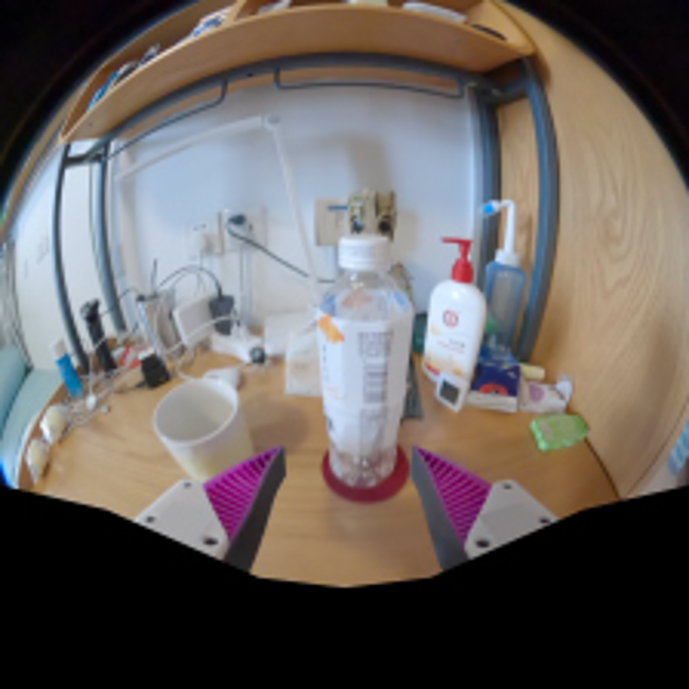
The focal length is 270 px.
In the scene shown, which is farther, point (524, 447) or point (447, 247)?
point (447, 247)

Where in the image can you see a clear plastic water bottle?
(364, 364)

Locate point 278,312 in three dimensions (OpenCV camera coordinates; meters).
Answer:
(-0.138, -0.063, 0.533)

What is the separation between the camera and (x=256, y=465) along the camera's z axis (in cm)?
11.9

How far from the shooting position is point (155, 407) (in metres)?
0.314

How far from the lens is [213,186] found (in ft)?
1.313

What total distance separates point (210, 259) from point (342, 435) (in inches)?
17.73

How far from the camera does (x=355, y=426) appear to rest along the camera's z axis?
184 mm

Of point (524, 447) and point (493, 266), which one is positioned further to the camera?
point (493, 266)

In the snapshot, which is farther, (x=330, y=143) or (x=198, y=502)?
(x=330, y=143)

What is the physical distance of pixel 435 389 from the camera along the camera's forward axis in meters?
0.344

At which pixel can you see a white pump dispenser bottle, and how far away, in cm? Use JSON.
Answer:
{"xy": [456, 321], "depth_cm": 29.3}

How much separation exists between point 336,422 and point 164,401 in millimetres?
172

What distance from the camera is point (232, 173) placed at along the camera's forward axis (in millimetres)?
393

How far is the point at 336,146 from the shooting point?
383mm

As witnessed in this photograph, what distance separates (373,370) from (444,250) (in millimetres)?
419

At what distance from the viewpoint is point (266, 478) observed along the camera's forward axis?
0.110m

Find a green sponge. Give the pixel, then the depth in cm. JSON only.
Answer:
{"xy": [558, 432], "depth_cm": 23.0}

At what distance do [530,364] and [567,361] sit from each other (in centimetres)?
9.0

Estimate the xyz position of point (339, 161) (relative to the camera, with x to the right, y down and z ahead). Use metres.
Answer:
(-0.011, -0.323, 0.398)

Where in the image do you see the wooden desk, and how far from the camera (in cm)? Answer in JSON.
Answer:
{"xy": [339, 530], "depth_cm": 18.6}

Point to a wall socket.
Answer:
(232,232)

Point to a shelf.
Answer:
(309, 44)
